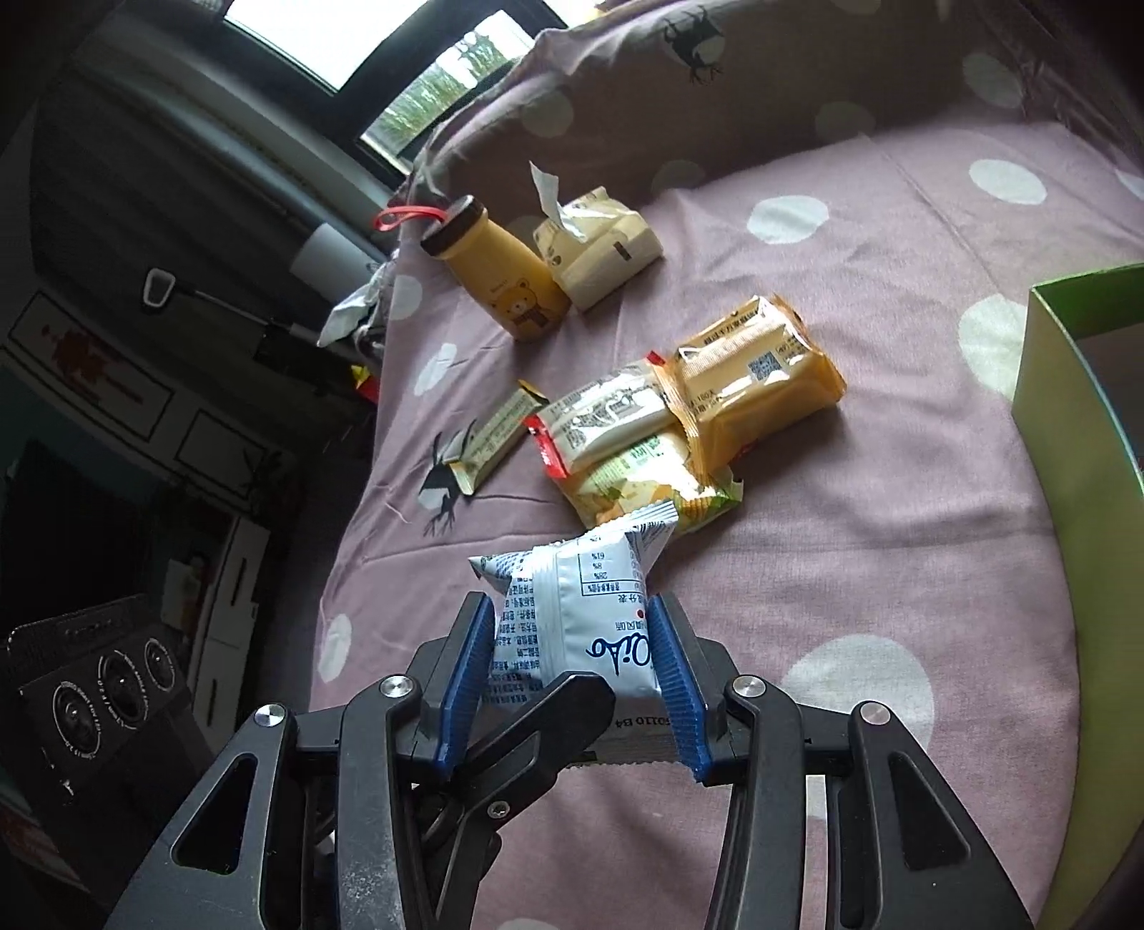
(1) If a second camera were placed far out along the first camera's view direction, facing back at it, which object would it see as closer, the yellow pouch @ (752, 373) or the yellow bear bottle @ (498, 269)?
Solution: the yellow bear bottle
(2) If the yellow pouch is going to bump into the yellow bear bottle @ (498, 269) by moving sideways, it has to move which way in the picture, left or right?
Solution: left
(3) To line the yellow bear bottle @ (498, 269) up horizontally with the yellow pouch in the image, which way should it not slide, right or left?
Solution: left
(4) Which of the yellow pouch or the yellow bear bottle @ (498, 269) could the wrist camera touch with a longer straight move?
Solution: the yellow bear bottle
